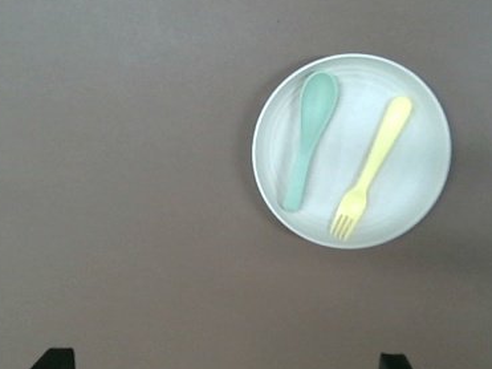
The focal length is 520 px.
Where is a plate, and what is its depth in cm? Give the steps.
Position in the image: (405, 191)
Opposite edges: (252, 151), (450, 151)
Size in pixels = 450 - 252 = 198 px
Actual size ≈ 20.5 cm
Distance = focal length × actual size / size in pixels = 520 × 20.5 / 198 = 53.8 cm
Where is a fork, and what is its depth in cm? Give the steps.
Position in the image: (352, 207)
Opposite edges: (337, 236), (406, 97)
Size in pixels = √((406 - 337)² + (236 - 97)²) = 155 px
Actual size ≈ 16.3 cm
Distance = focal length × actual size / size in pixels = 520 × 16.3 / 155 = 54.7 cm
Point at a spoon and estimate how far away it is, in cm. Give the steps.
Position in the image: (318, 96)
Opposite edges: (296, 210), (324, 72)
Size in pixels = √((324 - 296)² + (210 - 72)²) = 141 px
Actual size ≈ 14.6 cm
Distance = focal length × actual size / size in pixels = 520 × 14.6 / 141 = 53.8 cm
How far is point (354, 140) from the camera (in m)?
0.545
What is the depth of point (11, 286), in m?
0.601
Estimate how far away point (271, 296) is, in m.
0.586
